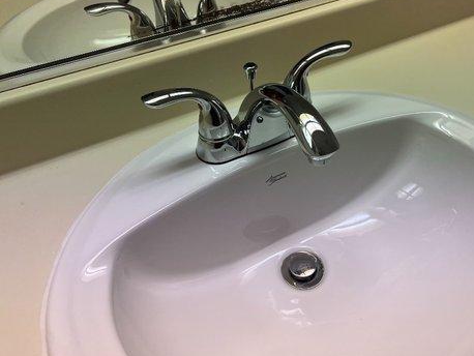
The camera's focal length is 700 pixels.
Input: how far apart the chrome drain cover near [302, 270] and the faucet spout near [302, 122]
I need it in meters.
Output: 0.244
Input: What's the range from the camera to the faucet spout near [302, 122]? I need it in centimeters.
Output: 80.9
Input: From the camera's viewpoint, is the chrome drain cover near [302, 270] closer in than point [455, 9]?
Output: Yes.
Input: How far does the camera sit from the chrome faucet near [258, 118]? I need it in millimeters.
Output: 908
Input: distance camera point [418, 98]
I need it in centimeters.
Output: 102.1
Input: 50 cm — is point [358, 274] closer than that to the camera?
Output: No.
